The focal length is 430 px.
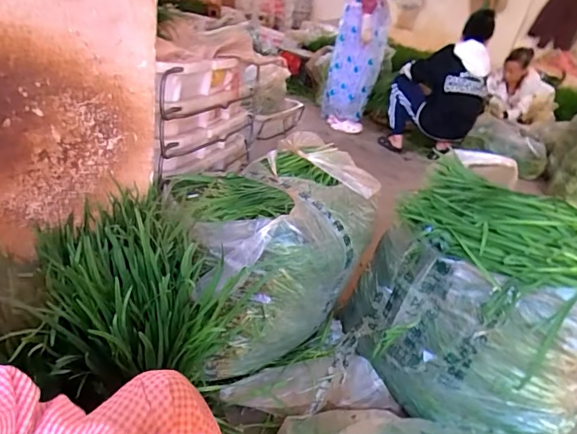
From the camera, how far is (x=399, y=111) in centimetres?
253.6

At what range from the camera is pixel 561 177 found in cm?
219.0

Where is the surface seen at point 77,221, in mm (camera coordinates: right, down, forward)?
(-344, 7, 690)

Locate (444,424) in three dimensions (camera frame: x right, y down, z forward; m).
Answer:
(0.316, 0.421, 0.866)

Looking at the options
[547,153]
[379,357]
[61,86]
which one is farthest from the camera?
[547,153]

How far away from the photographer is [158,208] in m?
0.792

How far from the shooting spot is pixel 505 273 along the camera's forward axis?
2.521 ft

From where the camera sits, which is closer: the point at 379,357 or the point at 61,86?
the point at 61,86

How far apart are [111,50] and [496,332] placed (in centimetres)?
79.0

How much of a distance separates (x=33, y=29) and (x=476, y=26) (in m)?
2.176

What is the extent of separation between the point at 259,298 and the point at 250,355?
157 mm

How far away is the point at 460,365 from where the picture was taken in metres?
0.831

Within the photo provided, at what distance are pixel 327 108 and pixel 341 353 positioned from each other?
2119 millimetres

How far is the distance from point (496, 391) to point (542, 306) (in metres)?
0.185

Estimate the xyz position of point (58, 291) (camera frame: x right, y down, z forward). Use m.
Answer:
(-0.330, 0.107, 0.599)

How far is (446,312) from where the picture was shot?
33.01 inches

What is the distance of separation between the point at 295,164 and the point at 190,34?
0.476 meters

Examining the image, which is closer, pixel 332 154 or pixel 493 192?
pixel 493 192

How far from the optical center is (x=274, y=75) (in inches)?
68.30

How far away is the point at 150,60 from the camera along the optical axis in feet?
2.379

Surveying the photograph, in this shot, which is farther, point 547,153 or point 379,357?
point 547,153

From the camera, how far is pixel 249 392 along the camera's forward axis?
871 millimetres

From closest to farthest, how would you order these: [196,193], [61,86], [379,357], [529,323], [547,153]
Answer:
[61,86], [529,323], [196,193], [379,357], [547,153]
